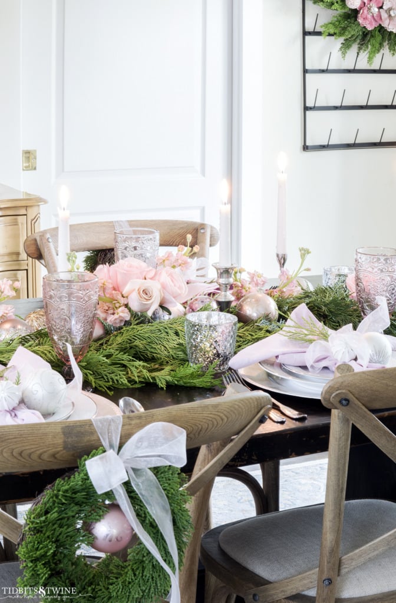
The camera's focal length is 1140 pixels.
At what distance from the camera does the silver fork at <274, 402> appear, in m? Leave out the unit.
1.852
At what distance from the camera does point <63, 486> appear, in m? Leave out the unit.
1.435
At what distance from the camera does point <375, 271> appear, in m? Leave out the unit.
2.137
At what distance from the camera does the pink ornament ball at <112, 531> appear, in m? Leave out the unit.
1.456
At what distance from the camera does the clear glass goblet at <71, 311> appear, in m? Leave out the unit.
1.867
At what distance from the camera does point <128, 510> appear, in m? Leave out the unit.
1.452
